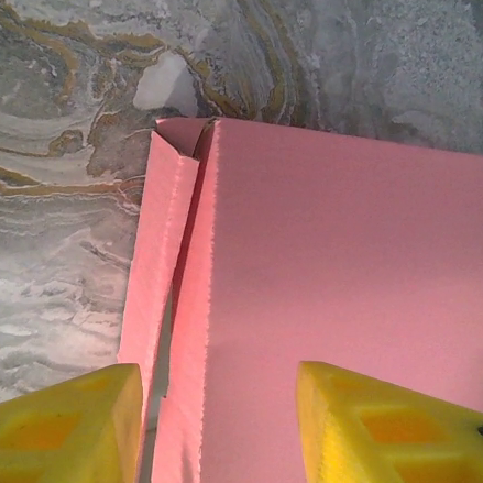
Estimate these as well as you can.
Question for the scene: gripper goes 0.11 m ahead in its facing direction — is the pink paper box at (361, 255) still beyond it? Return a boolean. false
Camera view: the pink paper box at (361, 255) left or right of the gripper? That's right.
